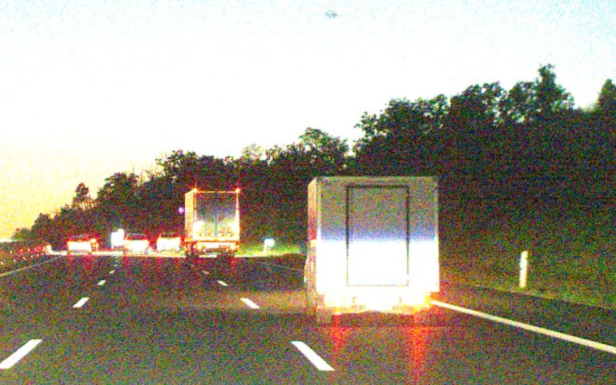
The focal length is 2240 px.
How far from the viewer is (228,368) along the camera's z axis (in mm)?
24315

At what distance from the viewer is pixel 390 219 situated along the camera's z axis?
34.0 metres

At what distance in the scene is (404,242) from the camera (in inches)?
1338

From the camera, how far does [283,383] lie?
21.8 metres

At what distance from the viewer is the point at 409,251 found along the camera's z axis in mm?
34000

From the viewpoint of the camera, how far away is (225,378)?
884 inches

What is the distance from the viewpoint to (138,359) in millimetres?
25795

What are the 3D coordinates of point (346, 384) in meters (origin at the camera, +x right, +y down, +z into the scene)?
(0.38, 1.89, 22.18)

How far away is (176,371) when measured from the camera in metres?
23.6

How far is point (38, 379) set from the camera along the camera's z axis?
22.1 meters

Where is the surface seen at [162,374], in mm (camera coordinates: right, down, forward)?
(-1509, 1875, 23136)
